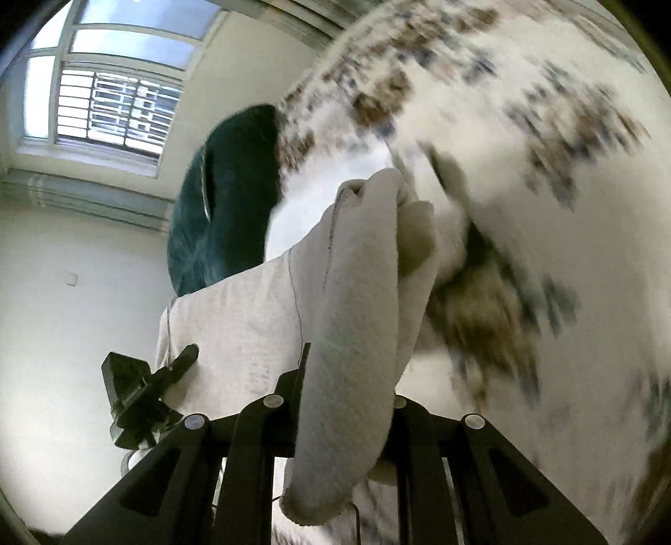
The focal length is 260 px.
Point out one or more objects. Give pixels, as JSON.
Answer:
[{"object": "dark green cushion", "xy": [222, 214]}]

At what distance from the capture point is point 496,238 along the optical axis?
7.11 inches

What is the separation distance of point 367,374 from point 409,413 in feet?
0.079

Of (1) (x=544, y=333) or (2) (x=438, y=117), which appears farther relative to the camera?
(2) (x=438, y=117)

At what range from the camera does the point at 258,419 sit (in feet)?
0.218

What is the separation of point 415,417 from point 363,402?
0.89 inches

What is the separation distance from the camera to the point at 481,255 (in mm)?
191

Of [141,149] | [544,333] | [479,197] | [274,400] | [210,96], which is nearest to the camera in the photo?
[274,400]

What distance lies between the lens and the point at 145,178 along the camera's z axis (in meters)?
1.323

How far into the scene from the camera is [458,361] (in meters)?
0.199

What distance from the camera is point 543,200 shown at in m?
0.147

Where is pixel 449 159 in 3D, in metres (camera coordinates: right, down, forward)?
(0.114, -0.118, 0.215)

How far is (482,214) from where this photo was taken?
19.0cm

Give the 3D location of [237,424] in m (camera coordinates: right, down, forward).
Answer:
(-0.028, 0.042, 0.063)

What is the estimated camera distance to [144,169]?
131.4 cm

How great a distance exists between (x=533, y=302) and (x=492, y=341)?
0.046 m

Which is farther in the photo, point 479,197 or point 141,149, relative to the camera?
point 141,149
